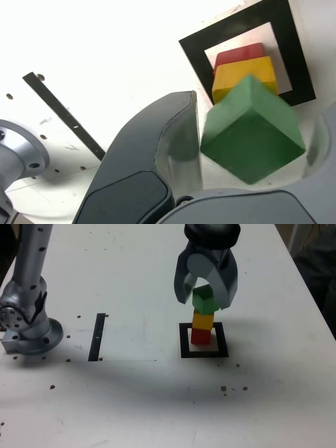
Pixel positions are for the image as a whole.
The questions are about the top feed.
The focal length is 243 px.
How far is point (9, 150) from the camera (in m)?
0.323
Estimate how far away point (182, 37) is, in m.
0.220
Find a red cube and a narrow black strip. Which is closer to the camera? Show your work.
Red cube: pixel (239, 54), depth ≈ 20.6 cm
Narrow black strip: pixel (60, 112), depth ≈ 29.9 cm
Comparison: 20.6 < 29.9
Answer: red cube
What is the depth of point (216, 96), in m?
0.159
